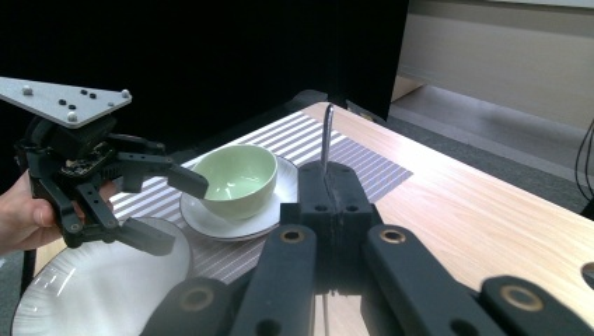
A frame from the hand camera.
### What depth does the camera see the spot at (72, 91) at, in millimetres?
Approx. 224 mm

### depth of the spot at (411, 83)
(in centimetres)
Approx. 208.0 cm

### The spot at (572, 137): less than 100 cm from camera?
Nope

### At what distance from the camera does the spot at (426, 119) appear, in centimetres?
Approx. 183.7 cm

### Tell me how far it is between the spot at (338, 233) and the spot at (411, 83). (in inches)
Approx. 87.7 in

